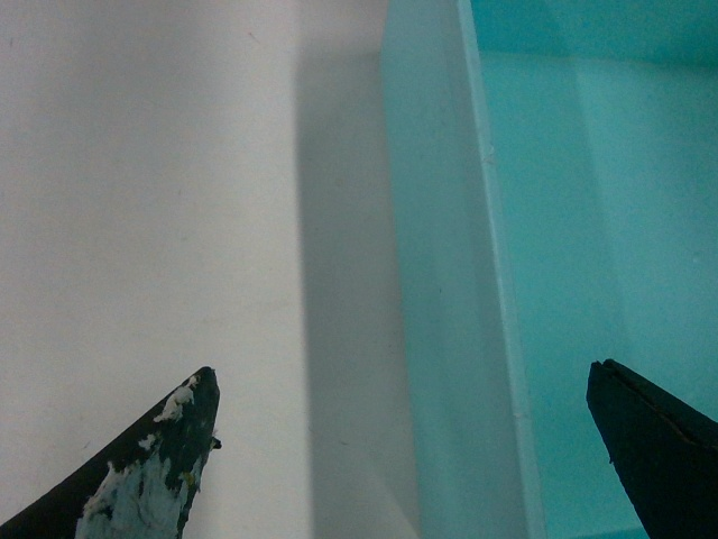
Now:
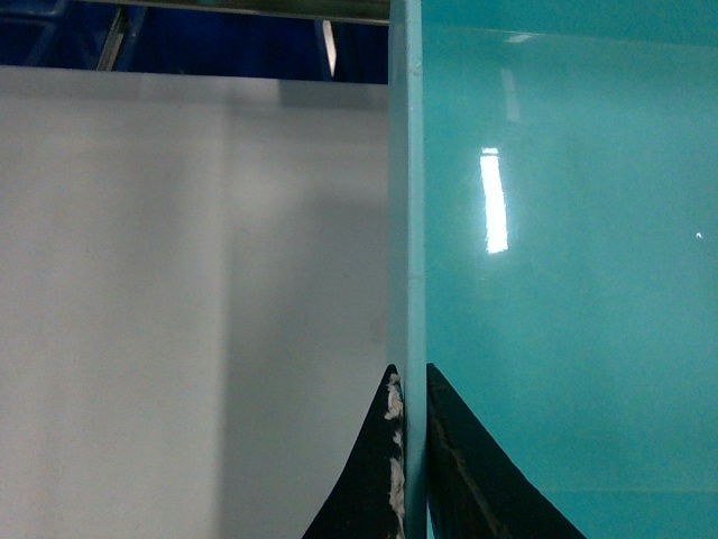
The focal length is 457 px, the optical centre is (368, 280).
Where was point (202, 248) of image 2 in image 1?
[173, 52]
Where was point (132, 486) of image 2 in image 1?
[70, 384]
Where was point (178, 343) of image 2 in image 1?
[136, 187]
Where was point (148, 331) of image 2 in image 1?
[90, 167]
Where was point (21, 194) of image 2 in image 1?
out of view
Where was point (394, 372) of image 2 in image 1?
on the gripper
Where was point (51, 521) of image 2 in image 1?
out of view
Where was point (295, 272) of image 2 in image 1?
[311, 100]
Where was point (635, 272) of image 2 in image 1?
out of view
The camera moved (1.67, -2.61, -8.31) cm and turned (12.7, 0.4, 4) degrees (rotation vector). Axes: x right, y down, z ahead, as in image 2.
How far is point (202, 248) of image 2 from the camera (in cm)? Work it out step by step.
Match in image 1: (173, 52)
Lens distortion: small
Without the rotation = (173, 52) rotated by (-12.7, -0.4, -4) degrees = (173, 180)
Parallax in y = 180 - 248 = -68 px
Pixels from centre = 180 - 280 = -100 px
Depth = (focal length * move down - pixels from centre * move ahead) / parallax = (457 * (-2.61) - (-100) * (-8.31)) / (-68) = (-1192.77 - 831) / (-68) = -2023.77 / (-68) = 29.8 cm
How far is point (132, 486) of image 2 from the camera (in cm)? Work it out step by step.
Match in image 1: (70, 384)
Lens distortion: small
Without the rotation = (70, 384) rotated by (-12.7, -0.4, -4) degrees = (52, 522)
Parallax in x = 52 - 132 = -80 px
Pixels from centre = 52 - 368 = -316 px
Depth = (focal length * move right - pixels from centre * move ahead) / parallax = (457 * 1.67 - (-316) * (-8.31)) / (-80) = (763.19 - 2625.96) / (-80) = -1862.77 / (-80) = 23.3 cm
